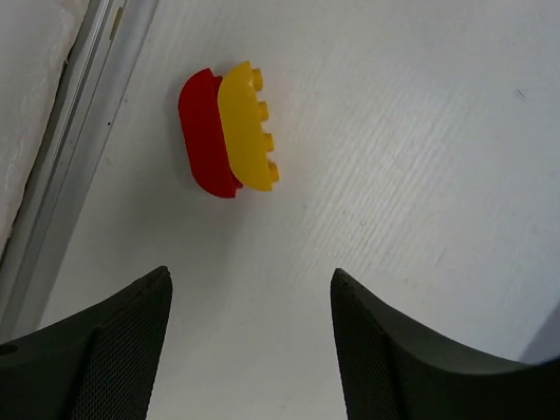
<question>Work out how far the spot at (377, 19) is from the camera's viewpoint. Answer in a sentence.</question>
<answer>The spot at (377, 19) appears at a camera distance of 22.8 centimetres.</answer>
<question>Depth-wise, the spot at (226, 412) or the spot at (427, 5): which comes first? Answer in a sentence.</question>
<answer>Looking at the spot at (226, 412) and the spot at (427, 5), the camera sits closer to the spot at (427, 5).</answer>
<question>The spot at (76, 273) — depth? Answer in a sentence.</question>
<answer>The spot at (76, 273) lies at roughly 24.2 centimetres from the camera.</answer>
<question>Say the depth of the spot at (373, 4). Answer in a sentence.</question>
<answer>From the lens, the spot at (373, 4) is about 22.6 centimetres away.</answer>
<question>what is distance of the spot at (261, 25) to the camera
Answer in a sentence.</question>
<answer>Looking through the camera, the spot at (261, 25) is about 22.5 centimetres away.</answer>
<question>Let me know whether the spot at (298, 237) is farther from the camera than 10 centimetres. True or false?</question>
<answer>True.</answer>
